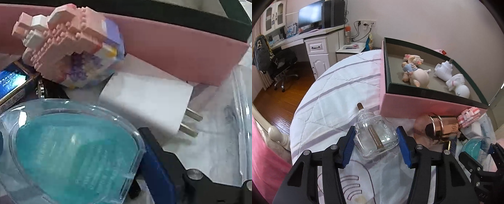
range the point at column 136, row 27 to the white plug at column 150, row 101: 4.4 centimeters
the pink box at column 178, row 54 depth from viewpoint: 14.6 centimeters
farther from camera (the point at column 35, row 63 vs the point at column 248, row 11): The point at column 248, row 11
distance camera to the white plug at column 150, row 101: 12.8 centimeters
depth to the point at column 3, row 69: 12.6 centimeters
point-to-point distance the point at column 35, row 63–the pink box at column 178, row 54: 9.2 centimeters
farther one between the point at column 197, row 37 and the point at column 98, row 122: The point at column 197, row 37
